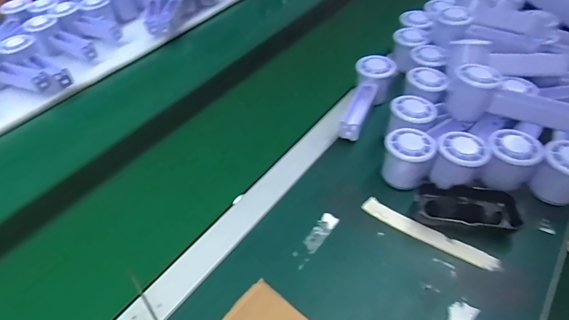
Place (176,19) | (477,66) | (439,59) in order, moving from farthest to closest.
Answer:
(176,19) → (439,59) → (477,66)

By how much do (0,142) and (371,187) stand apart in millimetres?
763

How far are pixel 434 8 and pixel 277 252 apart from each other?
0.517 m

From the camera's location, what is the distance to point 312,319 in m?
0.357

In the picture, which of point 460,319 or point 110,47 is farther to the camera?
point 110,47

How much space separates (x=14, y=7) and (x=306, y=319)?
819 mm

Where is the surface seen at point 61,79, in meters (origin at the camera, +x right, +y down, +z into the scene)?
(-0.378, -0.137, 0.609)

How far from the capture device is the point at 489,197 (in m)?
0.420

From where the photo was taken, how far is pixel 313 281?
0.383 meters

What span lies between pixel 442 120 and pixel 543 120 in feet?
0.382

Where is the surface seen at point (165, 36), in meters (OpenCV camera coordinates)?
(-0.242, -0.253, 0.733)

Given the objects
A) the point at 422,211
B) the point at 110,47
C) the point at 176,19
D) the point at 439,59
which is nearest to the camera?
the point at 422,211

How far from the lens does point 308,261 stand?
400mm

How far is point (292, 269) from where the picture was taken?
39.6cm

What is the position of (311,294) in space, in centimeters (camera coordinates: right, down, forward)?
(2.8, 13.9, 37.3)

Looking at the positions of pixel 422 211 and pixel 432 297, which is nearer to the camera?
pixel 432 297

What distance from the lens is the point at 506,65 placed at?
0.508m

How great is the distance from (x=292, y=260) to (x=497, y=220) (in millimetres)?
241

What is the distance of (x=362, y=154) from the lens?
1.636ft

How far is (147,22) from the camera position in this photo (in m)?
0.719

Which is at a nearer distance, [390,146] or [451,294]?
[451,294]

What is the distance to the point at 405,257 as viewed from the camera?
39.7 centimetres
